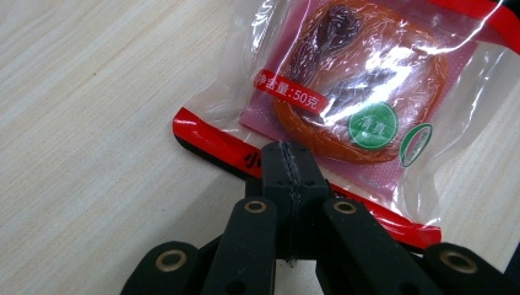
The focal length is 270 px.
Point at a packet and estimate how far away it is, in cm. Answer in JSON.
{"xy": [359, 78], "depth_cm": 8.0}
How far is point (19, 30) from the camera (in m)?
0.12
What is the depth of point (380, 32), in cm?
8.5
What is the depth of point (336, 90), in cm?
8.1
